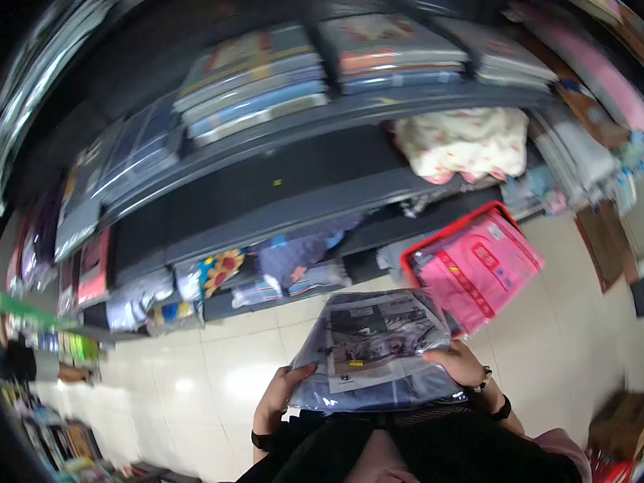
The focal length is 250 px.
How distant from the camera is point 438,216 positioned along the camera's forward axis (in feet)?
3.28

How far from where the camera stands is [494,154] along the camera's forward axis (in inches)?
21.97

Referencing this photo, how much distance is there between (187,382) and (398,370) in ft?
5.62

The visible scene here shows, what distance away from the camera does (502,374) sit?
3.229 ft

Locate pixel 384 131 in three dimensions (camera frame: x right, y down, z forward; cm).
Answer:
(20.3, -37.0, 75.8)

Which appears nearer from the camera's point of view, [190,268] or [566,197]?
[566,197]

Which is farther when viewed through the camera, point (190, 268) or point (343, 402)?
point (190, 268)

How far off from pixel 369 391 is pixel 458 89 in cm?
57.2

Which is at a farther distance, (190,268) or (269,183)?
(190,268)

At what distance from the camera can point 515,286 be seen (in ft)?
1.79

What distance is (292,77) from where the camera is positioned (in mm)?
325

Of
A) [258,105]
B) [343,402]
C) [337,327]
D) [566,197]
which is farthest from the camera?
[566,197]

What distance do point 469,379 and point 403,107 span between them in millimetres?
466

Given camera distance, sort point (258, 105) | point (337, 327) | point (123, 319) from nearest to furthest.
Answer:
point (258, 105), point (337, 327), point (123, 319)

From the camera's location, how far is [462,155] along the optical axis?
22.32 inches

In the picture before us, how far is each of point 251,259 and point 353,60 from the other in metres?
0.73

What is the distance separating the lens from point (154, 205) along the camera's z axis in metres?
0.72

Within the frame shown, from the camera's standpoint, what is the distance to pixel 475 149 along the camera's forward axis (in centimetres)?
55.6

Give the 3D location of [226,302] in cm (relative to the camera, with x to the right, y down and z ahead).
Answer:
(-52.4, 32.7, 125.3)

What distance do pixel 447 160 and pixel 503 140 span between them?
214 millimetres

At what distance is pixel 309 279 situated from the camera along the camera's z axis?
1206mm

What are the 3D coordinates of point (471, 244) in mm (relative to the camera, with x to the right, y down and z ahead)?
(455, 11, 662)

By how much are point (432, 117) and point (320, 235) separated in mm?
526
